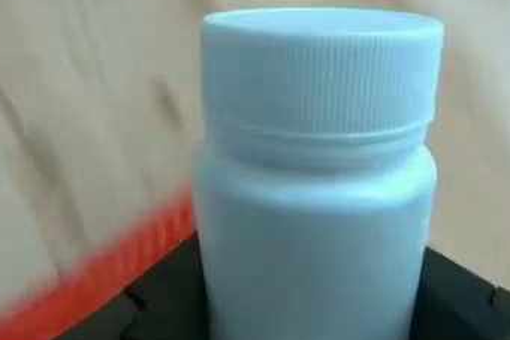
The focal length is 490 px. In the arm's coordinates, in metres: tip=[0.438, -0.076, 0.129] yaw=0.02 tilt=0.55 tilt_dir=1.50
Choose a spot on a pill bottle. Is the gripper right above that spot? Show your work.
Pill bottle: pixel (317, 204)
Going straight down, the gripper lands at: (309, 252)
Error right in the picture ≈ -0.006 m
Error up in the picture ≈ 0.004 m
Picture right, in the arm's axes = (cos(yaw), sin(yaw)) = (cos(0.02), sin(0.02)) = (1.000, 0.020)
Picture up, in the arm's axes = (-sin(yaw), cos(yaw)) = (-0.020, 1.000)
Move = error right × picture right + error up × picture up = -0.006 × (1.000, 0.020) + 0.004 × (-0.020, 1.000) = (-0.006, 0.004) m
Target = tip + move = (0.438, -0.076) + (-0.006, 0.004) = (0.432, -0.072) m
Distance to move = √((-0.006)² + 0.004²) = 0.007 m
Lined up (within 0.02 m)? 0.007 < 0.02, so yes
